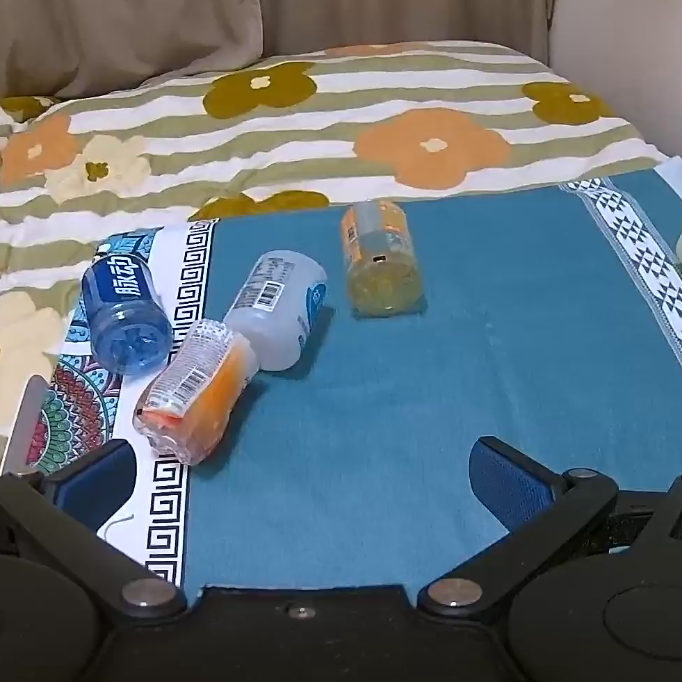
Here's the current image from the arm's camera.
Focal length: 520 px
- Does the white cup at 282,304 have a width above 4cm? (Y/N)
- Y
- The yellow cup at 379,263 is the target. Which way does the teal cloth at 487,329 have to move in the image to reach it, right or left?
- left
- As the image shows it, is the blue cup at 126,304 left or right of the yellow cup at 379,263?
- left
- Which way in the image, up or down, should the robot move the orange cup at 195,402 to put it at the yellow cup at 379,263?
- up
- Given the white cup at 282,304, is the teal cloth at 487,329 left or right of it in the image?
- right
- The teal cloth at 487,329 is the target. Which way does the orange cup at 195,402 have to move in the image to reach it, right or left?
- right
